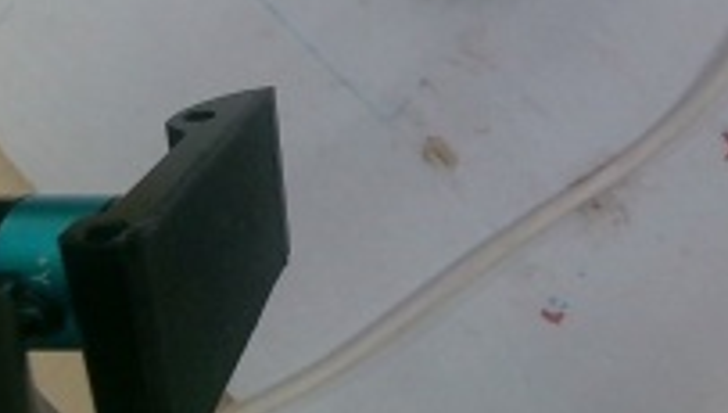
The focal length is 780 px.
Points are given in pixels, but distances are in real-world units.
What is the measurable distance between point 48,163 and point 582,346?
0.239 metres

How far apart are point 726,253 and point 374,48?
6.24 inches

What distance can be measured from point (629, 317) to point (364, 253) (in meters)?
0.109

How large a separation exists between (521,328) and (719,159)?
0.336 feet

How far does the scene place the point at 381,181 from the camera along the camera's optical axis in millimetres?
317

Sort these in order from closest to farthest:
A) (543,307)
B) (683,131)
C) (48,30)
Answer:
(683,131) → (543,307) → (48,30)

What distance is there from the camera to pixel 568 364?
310mm

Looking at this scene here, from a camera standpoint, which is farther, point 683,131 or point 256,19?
point 256,19

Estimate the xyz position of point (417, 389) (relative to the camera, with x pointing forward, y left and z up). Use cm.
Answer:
(33.0, -2.4, -7.5)

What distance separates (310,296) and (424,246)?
5.4 cm

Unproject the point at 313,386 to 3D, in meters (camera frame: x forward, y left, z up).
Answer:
(0.341, 0.019, -0.074)

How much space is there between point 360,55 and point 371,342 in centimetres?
11.7

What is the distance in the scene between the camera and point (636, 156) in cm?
28.6

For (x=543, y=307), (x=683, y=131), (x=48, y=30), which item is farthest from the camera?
(x=48, y=30)

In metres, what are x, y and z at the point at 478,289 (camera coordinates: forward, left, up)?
(0.315, -0.047, -0.033)

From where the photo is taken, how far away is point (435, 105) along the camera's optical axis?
12.04 inches

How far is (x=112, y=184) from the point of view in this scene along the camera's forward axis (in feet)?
1.153

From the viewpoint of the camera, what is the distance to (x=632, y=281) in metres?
0.297

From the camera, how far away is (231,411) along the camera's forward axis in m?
0.353

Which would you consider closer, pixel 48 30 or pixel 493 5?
pixel 493 5

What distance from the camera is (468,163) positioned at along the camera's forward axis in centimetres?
30.6

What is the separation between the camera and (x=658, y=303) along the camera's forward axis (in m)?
0.296
